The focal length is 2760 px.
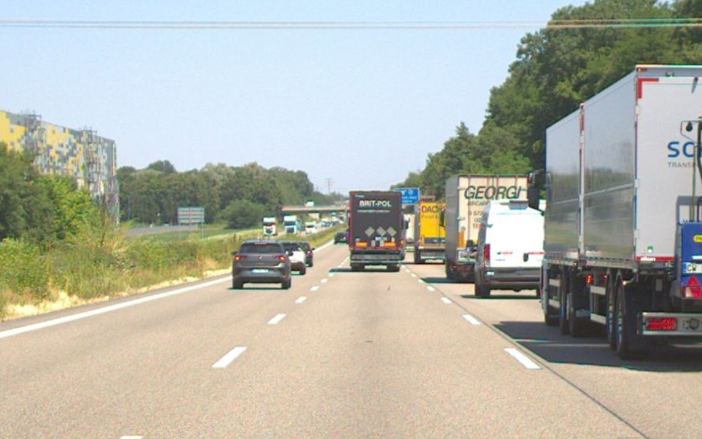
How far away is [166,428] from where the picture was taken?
21.9 meters

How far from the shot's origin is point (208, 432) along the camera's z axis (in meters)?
21.0

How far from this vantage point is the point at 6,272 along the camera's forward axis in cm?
5411

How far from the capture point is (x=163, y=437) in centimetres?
2077

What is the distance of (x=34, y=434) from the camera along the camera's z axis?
20.8 metres

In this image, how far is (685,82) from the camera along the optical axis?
31.8 metres

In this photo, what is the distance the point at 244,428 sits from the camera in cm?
2192
